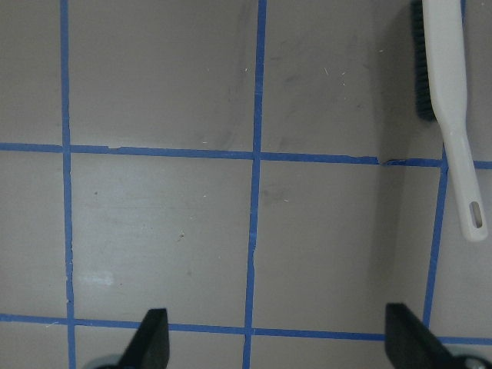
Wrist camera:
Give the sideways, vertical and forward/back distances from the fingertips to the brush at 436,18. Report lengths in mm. right 186 millimetres; up 212 millimetres; forward 242 millimetres
